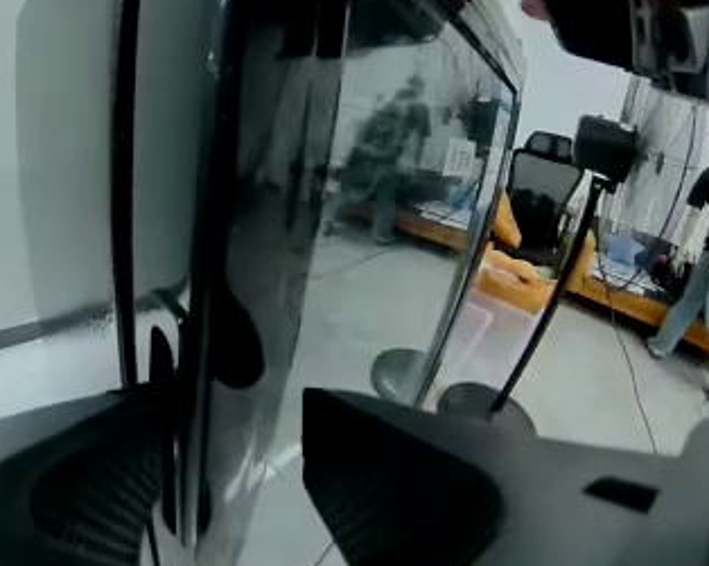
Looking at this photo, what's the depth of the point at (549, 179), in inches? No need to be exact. 76 inches.
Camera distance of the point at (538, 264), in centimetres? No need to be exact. 186 centimetres.
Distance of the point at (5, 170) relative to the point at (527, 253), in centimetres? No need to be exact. 221 centimetres.
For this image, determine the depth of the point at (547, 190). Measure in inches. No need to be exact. 76 inches.
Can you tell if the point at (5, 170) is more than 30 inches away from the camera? Nope.
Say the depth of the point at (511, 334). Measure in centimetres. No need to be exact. 162 centimetres.
